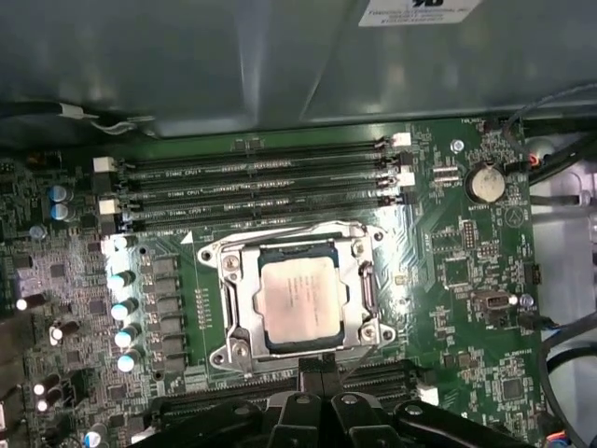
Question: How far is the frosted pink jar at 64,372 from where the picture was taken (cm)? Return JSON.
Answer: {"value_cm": null}

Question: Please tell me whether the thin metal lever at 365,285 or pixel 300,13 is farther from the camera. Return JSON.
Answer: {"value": "thin metal lever at 365,285"}

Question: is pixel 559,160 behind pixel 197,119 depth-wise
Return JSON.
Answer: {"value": true}

